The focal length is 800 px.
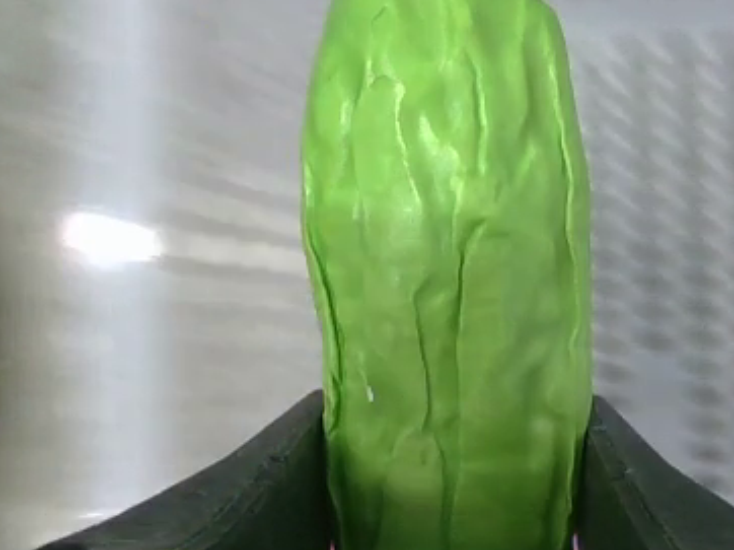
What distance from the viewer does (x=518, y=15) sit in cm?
11.2

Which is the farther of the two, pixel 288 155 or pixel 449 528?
pixel 288 155

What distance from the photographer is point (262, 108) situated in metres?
0.279

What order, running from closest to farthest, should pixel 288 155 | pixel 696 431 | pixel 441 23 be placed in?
pixel 441 23, pixel 696 431, pixel 288 155

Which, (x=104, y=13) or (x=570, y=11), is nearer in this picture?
(x=570, y=11)

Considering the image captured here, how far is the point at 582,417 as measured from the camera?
122mm

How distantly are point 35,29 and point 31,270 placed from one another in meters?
0.082

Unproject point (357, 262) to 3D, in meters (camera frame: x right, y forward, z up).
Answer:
(-0.001, 0.114, 0.002)

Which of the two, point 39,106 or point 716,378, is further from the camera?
point 39,106

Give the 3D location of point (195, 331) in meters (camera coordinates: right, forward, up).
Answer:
(-0.056, 0.277, -0.019)

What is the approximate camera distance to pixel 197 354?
0.277 metres

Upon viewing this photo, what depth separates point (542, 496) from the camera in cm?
11.9

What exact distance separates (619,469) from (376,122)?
57mm

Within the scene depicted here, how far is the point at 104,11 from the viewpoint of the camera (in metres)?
0.290

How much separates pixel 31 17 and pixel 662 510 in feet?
0.915

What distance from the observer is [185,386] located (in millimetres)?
277

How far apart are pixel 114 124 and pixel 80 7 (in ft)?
0.139

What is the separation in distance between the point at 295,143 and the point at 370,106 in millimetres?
168

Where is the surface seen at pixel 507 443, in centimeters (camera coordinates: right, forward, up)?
(2.1, 11.6, -2.5)

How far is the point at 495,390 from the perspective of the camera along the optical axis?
0.374 ft

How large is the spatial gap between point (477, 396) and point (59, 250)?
0.691 ft

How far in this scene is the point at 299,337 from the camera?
0.891ft

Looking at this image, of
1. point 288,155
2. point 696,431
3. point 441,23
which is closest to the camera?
point 441,23
